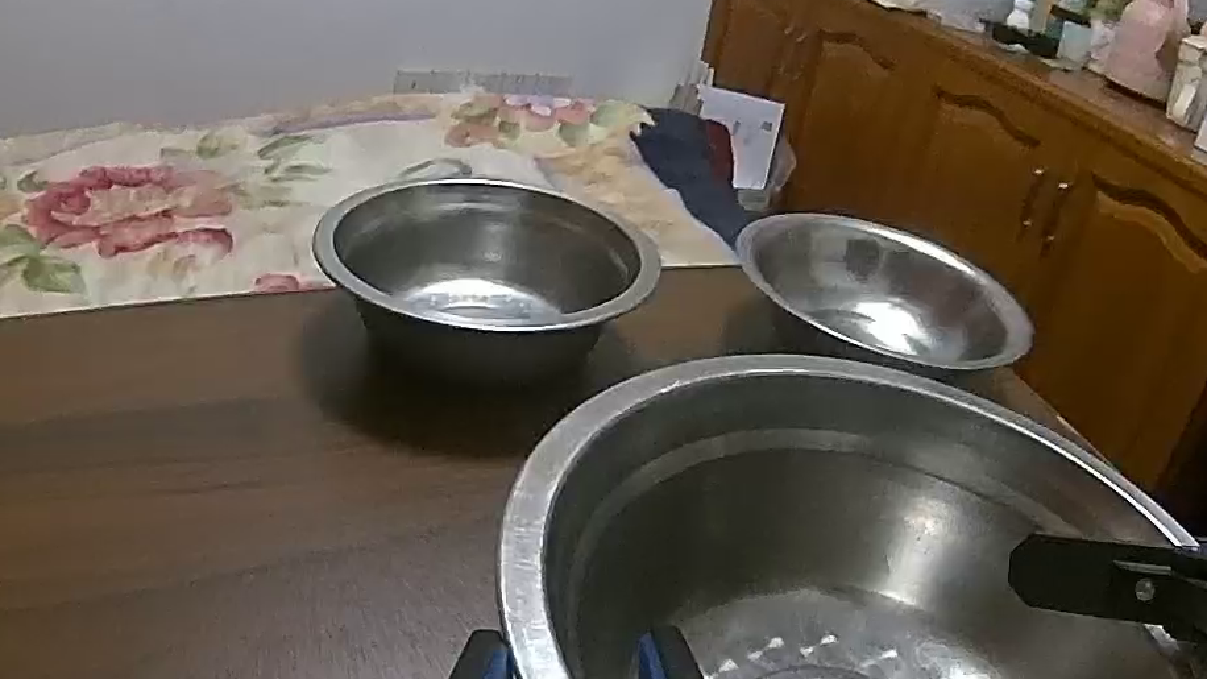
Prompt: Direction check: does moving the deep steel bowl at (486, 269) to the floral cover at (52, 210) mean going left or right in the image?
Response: left

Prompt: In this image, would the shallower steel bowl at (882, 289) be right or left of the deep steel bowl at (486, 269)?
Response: right

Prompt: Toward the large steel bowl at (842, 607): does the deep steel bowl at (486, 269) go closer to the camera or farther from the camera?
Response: closer

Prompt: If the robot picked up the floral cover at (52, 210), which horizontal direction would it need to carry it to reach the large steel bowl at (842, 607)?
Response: right

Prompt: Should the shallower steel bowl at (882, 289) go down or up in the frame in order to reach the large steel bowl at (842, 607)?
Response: down

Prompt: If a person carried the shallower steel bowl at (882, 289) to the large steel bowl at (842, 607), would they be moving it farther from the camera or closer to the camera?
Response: closer

